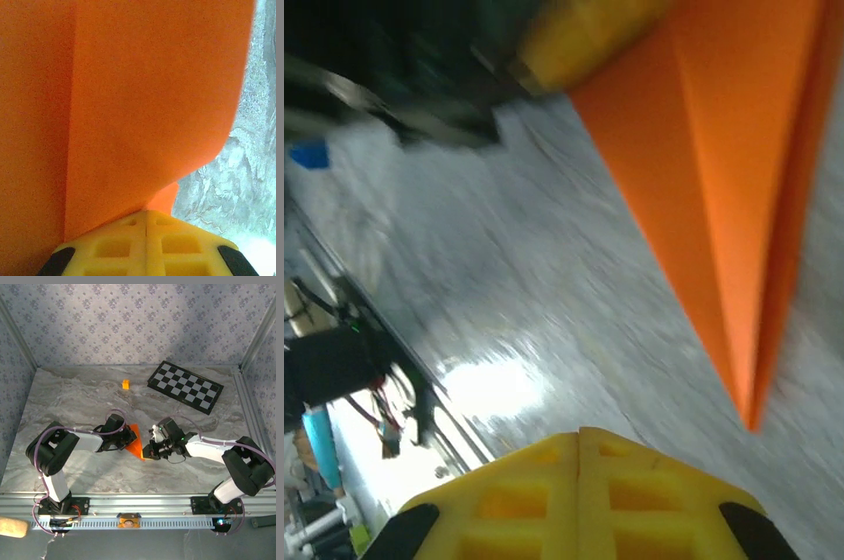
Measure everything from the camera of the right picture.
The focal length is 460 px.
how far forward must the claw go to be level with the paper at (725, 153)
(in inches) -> Roughly 1.7in ahead of the tips.
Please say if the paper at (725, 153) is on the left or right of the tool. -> Right for the paper at (725, 153).
